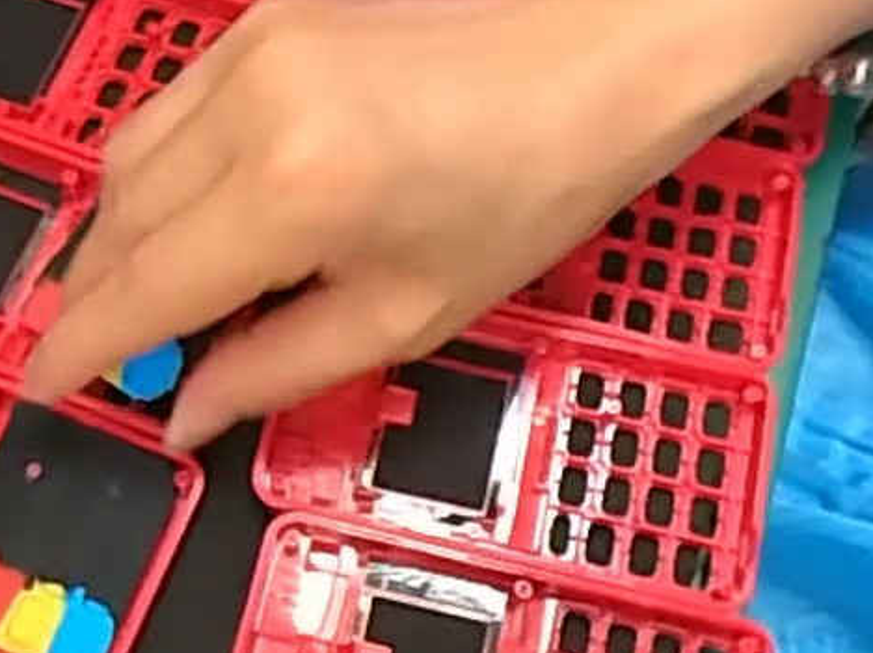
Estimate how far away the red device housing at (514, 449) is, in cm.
32.0
